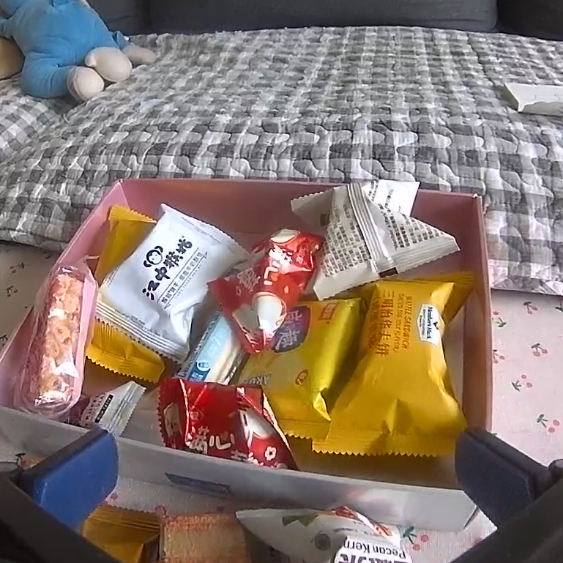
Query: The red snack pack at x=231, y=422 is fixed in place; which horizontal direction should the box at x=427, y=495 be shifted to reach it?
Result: left
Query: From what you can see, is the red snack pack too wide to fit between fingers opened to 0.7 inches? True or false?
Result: true
